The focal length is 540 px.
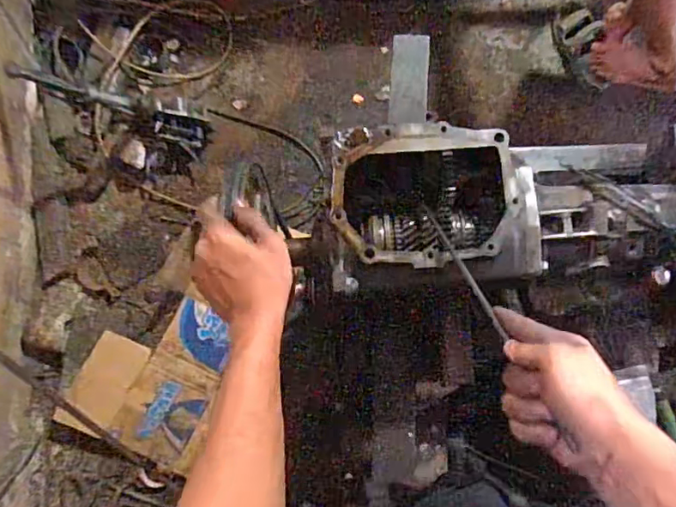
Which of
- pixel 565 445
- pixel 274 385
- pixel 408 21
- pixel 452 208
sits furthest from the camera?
pixel 408 21

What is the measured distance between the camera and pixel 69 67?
1.45m

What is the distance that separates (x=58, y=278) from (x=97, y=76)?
50.9cm

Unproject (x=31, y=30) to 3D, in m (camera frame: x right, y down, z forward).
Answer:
(-0.709, -0.522, 1.418)

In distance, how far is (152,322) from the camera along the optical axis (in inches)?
53.96

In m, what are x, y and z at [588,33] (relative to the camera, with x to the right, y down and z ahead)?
(0.681, -0.595, 1.403)

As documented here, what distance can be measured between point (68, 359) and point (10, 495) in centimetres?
30.9

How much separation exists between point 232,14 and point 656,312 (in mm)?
1384

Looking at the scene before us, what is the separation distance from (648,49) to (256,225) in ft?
4.15

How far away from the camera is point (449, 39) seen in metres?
1.57

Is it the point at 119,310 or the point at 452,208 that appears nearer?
the point at 452,208

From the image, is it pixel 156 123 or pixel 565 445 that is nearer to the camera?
pixel 565 445

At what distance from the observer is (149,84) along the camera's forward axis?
4.864 feet

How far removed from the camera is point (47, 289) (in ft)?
4.53

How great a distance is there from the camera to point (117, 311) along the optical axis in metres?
1.38

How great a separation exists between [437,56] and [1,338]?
52.03 inches

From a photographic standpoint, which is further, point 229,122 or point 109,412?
point 229,122

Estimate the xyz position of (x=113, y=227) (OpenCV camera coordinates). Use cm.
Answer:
(-53.8, -5.8, 141.7)

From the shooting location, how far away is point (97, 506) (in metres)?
1.29

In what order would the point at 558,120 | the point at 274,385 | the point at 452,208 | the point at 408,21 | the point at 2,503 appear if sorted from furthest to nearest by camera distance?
the point at 408,21, the point at 558,120, the point at 2,503, the point at 452,208, the point at 274,385

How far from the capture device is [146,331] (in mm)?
1360

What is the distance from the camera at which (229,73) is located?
155.1 cm

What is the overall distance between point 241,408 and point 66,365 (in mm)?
1059
